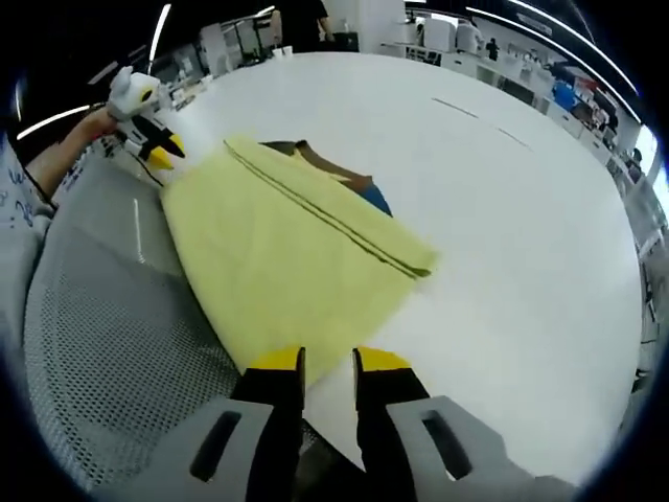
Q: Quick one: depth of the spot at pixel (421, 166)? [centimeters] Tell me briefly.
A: The estimated depth of the spot at pixel (421, 166) from the camera is 24.8 cm.
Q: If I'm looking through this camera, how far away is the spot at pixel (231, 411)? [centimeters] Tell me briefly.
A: The distance between the lens and the spot at pixel (231, 411) is 5.2 cm.
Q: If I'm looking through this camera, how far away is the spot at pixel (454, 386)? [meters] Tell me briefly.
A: Measured from the camera, the spot at pixel (454, 386) is 0.120 m away.
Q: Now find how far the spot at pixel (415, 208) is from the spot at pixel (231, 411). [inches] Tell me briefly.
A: distance from the spot at pixel (231, 411) to the spot at pixel (415, 208) is roughly 8.7 in
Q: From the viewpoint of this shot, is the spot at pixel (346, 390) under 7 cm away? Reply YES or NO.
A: NO.
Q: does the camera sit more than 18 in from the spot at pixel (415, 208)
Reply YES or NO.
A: NO.
